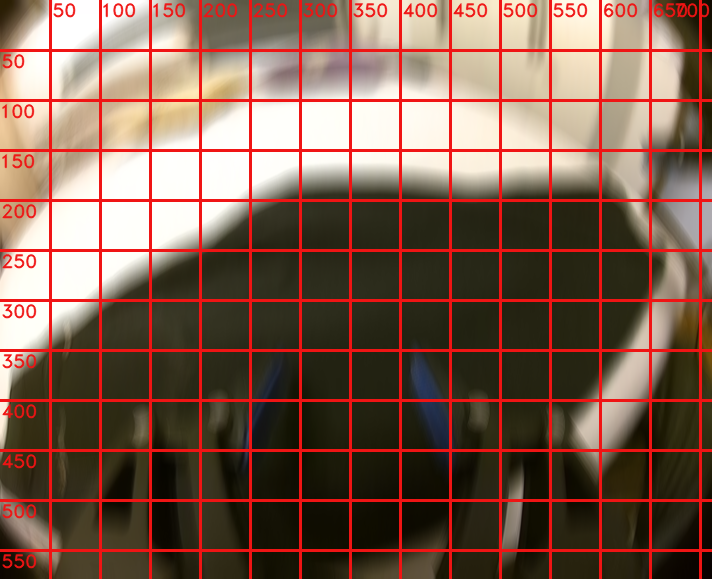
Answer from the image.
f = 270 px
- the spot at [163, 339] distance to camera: 6in
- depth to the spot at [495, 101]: 52in
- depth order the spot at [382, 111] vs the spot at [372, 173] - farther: the spot at [382, 111]
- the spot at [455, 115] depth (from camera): 20in
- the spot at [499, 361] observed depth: 5in
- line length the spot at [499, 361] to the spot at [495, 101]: 79in
